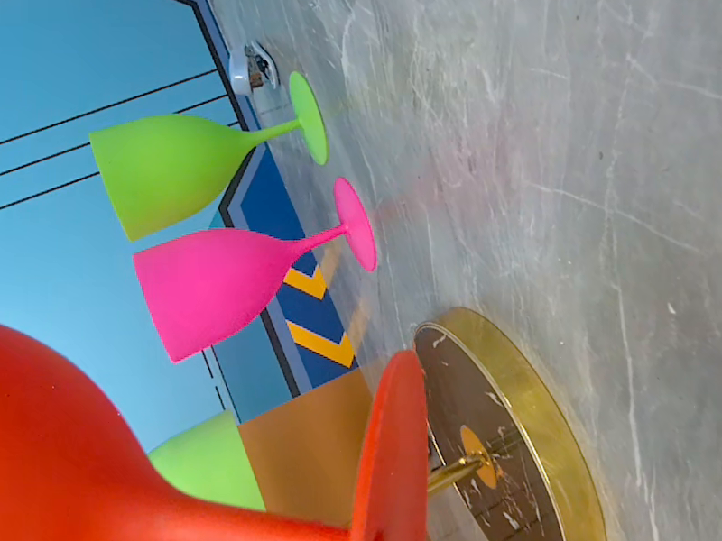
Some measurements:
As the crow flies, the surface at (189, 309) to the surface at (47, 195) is 396 mm.
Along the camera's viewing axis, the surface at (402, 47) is 298 mm out.
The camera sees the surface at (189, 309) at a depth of 419 mm.
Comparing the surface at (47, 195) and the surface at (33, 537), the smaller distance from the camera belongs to the surface at (33, 537).
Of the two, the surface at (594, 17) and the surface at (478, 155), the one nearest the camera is the surface at (594, 17).
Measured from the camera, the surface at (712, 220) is 166 mm away.
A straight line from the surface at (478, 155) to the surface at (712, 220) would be 117 mm long.
